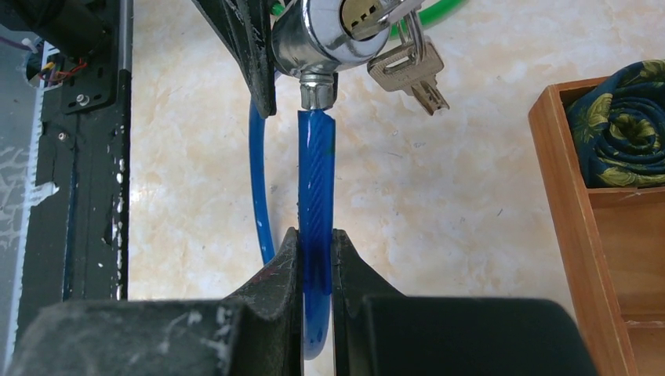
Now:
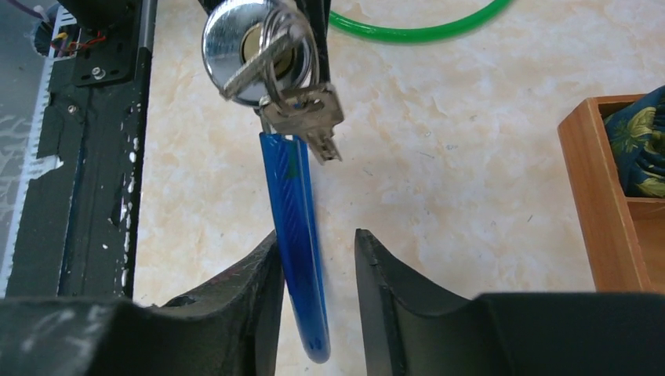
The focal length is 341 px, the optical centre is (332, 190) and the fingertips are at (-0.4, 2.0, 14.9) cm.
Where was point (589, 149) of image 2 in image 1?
[553, 139]
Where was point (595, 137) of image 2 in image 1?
[557, 127]
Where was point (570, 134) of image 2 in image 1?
[537, 122]
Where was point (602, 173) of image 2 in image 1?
[564, 164]
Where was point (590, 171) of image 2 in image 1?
[555, 161]
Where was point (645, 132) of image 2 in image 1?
[601, 121]
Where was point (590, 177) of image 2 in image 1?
[556, 168]
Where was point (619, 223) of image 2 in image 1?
[580, 216]
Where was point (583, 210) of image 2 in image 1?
[553, 200]
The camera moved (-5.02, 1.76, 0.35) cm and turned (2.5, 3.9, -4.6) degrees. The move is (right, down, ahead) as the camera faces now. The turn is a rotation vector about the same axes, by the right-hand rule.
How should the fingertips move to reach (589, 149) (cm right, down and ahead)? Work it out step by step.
Same point in image 1: (553, 139)
Lens distortion: small
Corrected for the turn = (553, 139) rotated by (-2.5, -3.9, 4.6) degrees = (523, 172)
Parallax in x = 523 - 589 = -66 px
Pixels from centre = 523 - 332 = 191 px
Depth = (focal length * move right - pixels from centre * move ahead) / parallax = (341 * (-5.02) - 191 * 0.35) / (-66) = (-1711.82 - 66.85) / (-66) = -1778.67 / (-66) = 26.9 cm
Right of the camera ≈ 20.6 cm
Down from the camera ≈ -3.3 cm
From the fingertips = (right, down, depth) - fingertips = (20.6, -3.3, 26.9) - (-0.4, 2.0, 14.9) = (21.0, -5.3, 12.0) cm
Would closing now pinch that exact spot? no
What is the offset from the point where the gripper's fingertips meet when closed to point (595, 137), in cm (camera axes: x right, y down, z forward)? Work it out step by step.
Same point in image 1: (557, 127)
Lens distortion: small
Corrected for the turn = (557, 127) rotated by (-2.5, -3.9, 4.6) degrees = (527, 161)
Parallax in x = 527 - 595 = -68 px
Pixels from centre = 527 - 332 = 195 px
Depth = (focal length * move right - pixels from centre * move ahead) / parallax = (341 * (-5.02) - 195 * 0.35) / (-68) = (-1711.82 - 68.25) / (-68) = -1780.07 / (-68) = 26.2 cm
Right of the camera ≈ 20.5 cm
Down from the camera ≈ -4.1 cm
From the fingertips = (right, down, depth) - fingertips = (20.5, -4.1, 26.2) - (-0.4, 2.0, 14.9) = (20.9, -6.1, 11.3) cm
Would closing now pinch that exact spot? no
